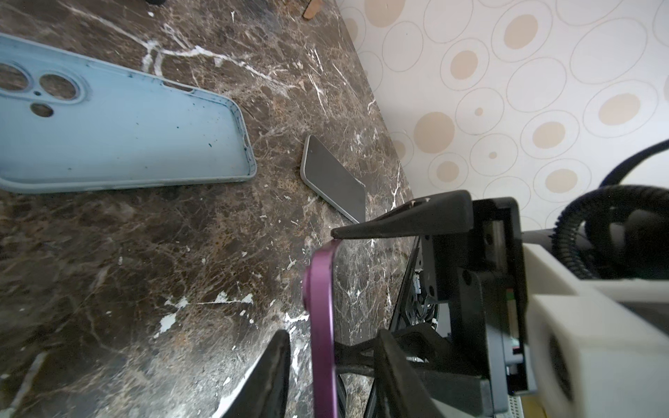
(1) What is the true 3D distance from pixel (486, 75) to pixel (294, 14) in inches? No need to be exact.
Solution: Looks like 18 inches.
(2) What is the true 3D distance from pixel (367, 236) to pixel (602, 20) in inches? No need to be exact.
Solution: Looks like 27 inches.
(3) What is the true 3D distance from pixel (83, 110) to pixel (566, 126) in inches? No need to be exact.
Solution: Looks like 31 inches.
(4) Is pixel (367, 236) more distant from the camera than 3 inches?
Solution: Yes
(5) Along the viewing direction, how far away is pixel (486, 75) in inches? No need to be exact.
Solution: Its depth is about 22 inches.
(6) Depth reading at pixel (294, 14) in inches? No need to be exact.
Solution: 15 inches from the camera.
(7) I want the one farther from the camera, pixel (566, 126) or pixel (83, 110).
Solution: That's pixel (566, 126).
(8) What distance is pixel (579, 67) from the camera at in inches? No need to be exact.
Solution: It's roughly 19 inches from the lens.
